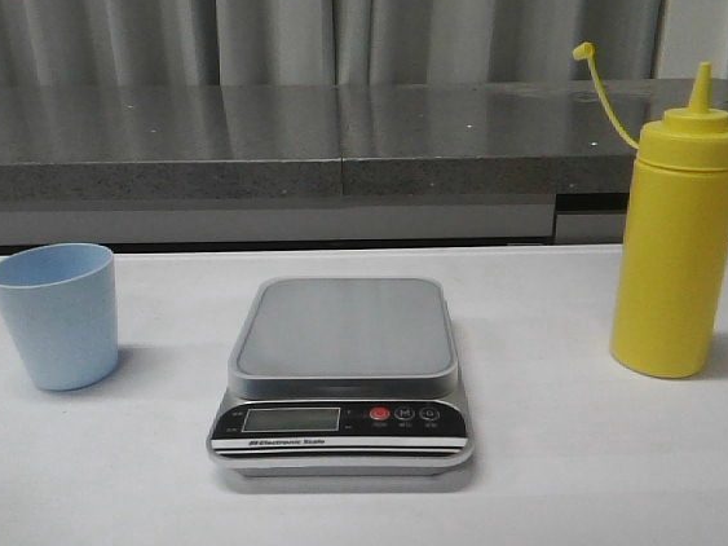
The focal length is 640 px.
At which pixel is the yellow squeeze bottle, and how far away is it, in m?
(682, 207), 0.389 m
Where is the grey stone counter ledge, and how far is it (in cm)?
(450, 139), 129.1 cm
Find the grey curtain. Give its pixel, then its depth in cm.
(20, 38), 125.7 cm
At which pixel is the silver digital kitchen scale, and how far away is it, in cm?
(342, 387), 38.6 cm
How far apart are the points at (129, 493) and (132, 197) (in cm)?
38.2
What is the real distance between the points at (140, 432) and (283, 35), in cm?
100.3
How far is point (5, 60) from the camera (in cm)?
122.9
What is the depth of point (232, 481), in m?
0.347
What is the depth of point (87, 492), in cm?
34.0
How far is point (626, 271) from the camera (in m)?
0.433
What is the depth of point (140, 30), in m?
1.186
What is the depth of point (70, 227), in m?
0.667
